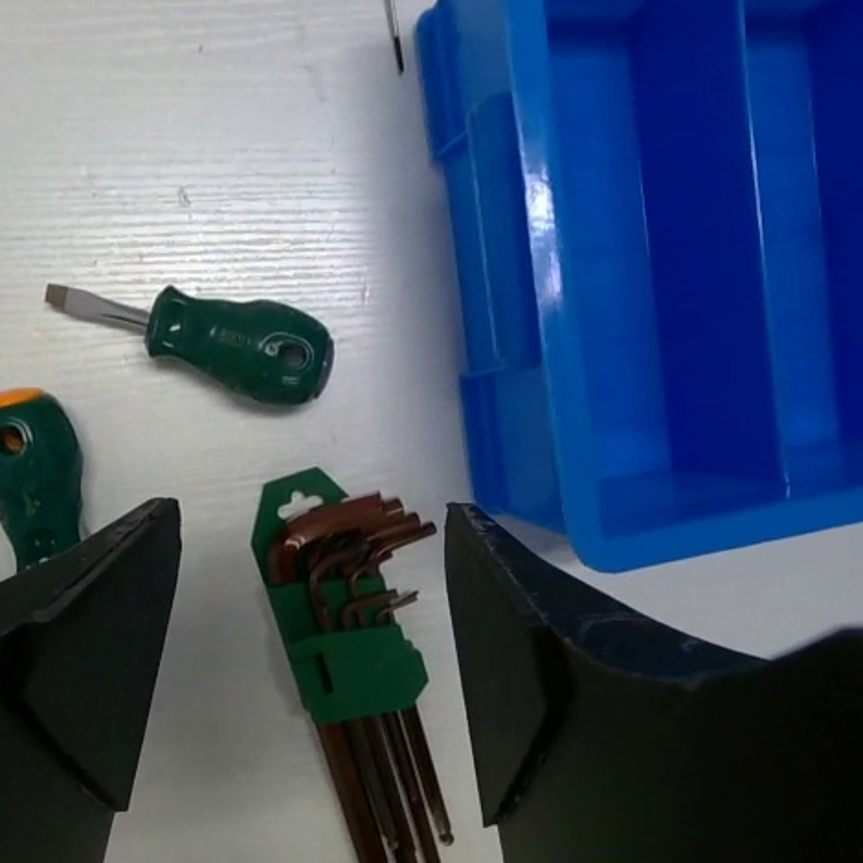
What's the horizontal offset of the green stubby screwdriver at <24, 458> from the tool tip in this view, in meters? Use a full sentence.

To line the gripper up with the green stubby screwdriver at <24, 458>, it needs to move 0.089 meters to the left.

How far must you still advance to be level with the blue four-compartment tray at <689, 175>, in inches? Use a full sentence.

Along where the gripper points, the separation between its tips and the blue four-compartment tray at <689, 175> is 6.2 inches.

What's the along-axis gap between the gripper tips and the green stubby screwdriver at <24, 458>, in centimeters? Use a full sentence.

To be level with the green stubby screwdriver at <24, 458>, the gripper must still advance 5.0 centimeters.

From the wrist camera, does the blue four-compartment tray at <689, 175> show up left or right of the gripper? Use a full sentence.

Aligning the TCP with the blue four-compartment tray at <689, 175> requires a shift to the right.

